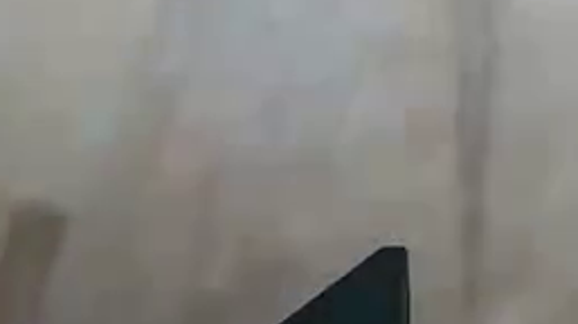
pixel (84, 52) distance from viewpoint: 0.157 meters
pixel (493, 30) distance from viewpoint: 0.159 meters
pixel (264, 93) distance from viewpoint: 0.151 meters
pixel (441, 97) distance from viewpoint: 0.149 meters
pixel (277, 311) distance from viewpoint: 0.132 meters
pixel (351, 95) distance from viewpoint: 0.150 meters
